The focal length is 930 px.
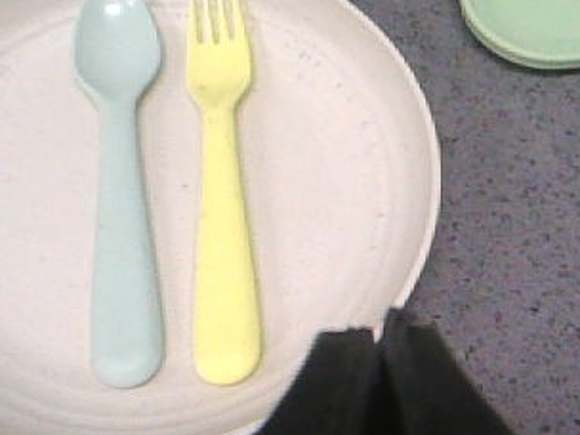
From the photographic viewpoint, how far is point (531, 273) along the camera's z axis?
32.7cm

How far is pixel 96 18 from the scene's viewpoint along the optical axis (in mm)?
367

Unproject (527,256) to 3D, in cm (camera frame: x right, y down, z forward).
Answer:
(8.5, 1.4, 33.0)

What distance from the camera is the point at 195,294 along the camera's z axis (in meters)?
0.32

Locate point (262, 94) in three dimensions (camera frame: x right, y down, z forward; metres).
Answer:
(-0.011, -0.048, 0.364)

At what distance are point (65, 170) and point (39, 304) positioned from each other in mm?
53

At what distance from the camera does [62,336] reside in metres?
0.32

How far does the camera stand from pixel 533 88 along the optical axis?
364mm

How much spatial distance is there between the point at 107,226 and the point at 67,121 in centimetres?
5.5

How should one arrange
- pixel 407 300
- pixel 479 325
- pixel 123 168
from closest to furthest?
1. pixel 407 300
2. pixel 479 325
3. pixel 123 168

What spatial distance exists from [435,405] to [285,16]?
29.1 centimetres

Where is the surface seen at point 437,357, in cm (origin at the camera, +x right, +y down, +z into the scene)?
(1.7, 1.6, 10.8)

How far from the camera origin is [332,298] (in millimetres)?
322

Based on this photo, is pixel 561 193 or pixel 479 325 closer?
pixel 479 325

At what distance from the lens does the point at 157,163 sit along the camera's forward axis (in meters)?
0.35

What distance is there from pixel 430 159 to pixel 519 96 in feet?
0.21

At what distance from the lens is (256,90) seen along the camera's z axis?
0.36 metres

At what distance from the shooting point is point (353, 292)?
12.59 inches

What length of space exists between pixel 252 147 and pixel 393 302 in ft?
0.29

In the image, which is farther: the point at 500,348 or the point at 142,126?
the point at 142,126

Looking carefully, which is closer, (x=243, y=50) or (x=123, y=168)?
(x=123, y=168)

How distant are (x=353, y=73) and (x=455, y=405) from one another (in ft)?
0.90

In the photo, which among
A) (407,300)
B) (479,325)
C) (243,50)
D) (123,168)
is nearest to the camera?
(407,300)
